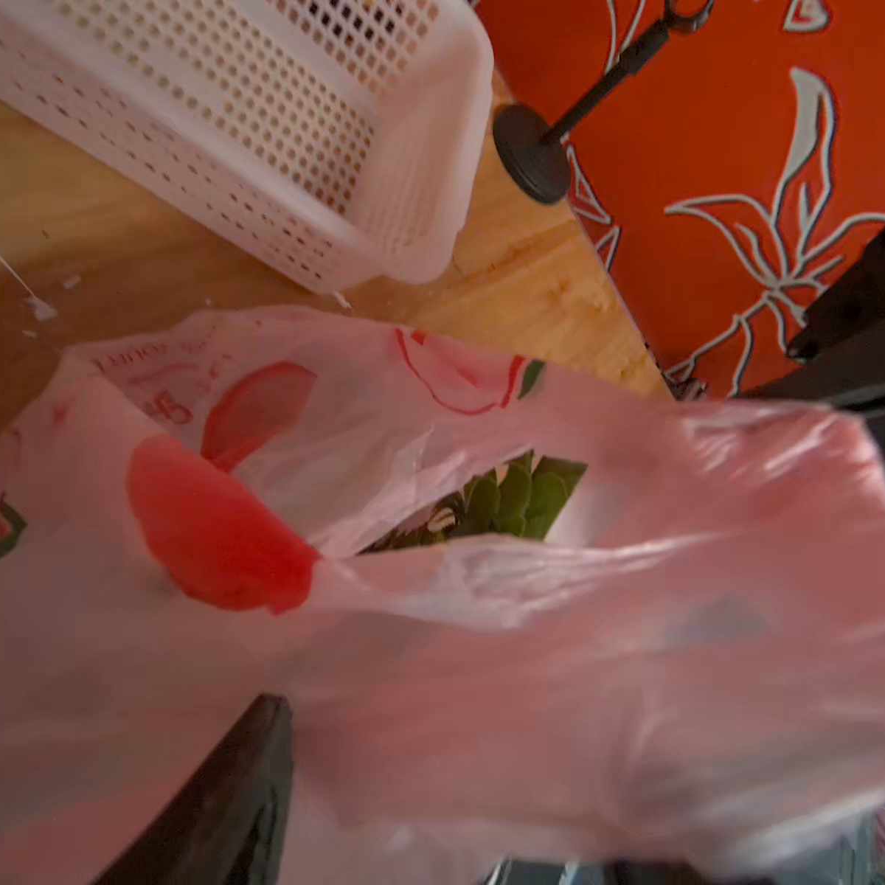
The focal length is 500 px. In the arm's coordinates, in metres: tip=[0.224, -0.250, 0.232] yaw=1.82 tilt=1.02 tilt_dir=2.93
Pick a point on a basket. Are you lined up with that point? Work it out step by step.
Basket: at (299, 118)
Where the gripper would land if it went straight down: (195, 672)
Offset right in the image ~ 0.005 m
Offset up in the image ~ 0.366 m
Image right, in the arm's axes = (cos(yaw), sin(yaw)) = (cos(1.82), sin(1.82)) = (-0.247, 0.969)
Image up, in the arm's axes = (-sin(yaw), cos(yaw)) = (-0.969, -0.247)
Move = offset right * image right + offset up * image up = 0.005 * (-0.247, 0.969) + 0.366 * (-0.969, -0.247) = (-0.356, -0.086) m
Goal = tip + move = (0.224, -0.250) + (-0.356, -0.086) = (-0.132, -0.336) m
Length of the move = sqrt((-0.356)**2 + (-0.086)**2) = 0.366 m
Lined up (within 0.02 m)? 0.366 >= 0.02, so no
